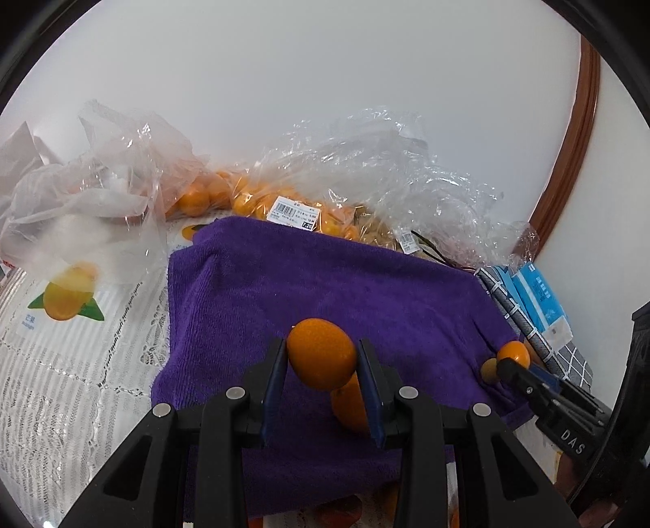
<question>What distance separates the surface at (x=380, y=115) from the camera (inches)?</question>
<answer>12.6 inches</answer>
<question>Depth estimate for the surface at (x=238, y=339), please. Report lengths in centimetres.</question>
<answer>14.4 centimetres</answer>
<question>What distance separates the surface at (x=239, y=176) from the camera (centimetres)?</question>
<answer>29.9 centimetres</answer>
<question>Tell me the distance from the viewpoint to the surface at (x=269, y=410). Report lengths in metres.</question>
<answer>0.076 metres</answer>
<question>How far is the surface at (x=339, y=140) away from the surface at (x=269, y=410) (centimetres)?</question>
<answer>36.0 centimetres</answer>
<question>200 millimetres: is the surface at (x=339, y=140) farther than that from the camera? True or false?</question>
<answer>true</answer>
